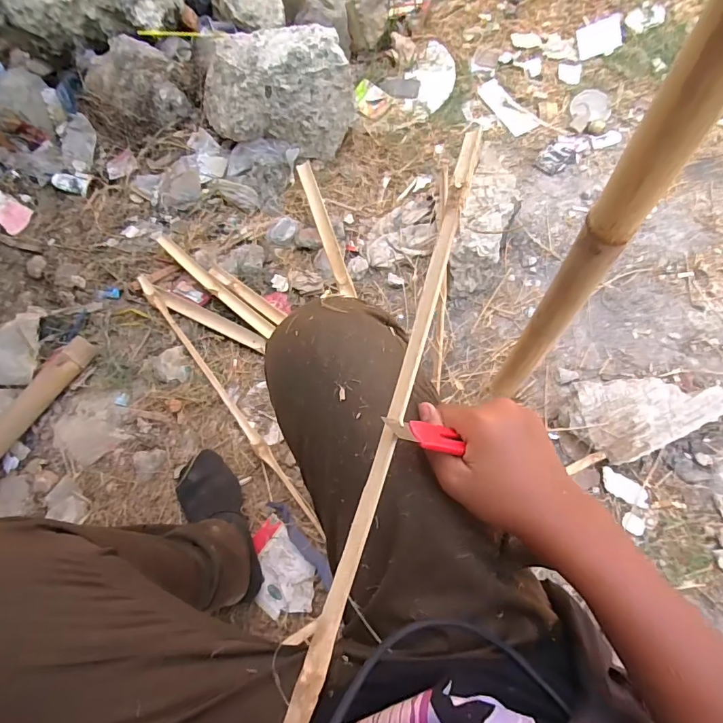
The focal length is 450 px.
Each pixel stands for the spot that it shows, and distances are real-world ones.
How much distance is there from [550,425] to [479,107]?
0.81m

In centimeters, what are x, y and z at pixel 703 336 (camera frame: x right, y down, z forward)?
(65.4, -4.9, 85.8)

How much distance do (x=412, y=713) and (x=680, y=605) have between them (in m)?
0.18

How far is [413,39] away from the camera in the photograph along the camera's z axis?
117.2cm

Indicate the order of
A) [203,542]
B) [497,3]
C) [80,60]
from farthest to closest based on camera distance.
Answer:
[497,3]
[80,60]
[203,542]

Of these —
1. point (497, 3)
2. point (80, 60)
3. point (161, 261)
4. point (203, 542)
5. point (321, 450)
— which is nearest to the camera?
point (321, 450)

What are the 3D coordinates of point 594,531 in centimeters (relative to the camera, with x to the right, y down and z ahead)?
(15.3, 11.2, 29.5)

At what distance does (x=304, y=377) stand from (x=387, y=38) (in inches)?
45.68

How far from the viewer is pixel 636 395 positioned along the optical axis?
2.413ft

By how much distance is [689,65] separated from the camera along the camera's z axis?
0.28 metres

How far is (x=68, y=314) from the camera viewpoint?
2.919 ft

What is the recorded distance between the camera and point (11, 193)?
1.03 metres

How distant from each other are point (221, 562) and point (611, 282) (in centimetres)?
87.5

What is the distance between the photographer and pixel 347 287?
33.83 inches

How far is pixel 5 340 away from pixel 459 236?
2.927 ft

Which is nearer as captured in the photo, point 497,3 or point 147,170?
point 147,170

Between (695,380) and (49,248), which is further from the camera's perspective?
(49,248)

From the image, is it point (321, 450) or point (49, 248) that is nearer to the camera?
point (321, 450)

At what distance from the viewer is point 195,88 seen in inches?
42.43

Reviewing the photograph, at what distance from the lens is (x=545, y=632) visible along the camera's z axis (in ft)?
1.14

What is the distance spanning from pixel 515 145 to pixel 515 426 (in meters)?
0.98

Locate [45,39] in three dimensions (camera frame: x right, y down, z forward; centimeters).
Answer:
(-70.2, -71.5, 99.6)

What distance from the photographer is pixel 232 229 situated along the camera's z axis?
39.45 inches
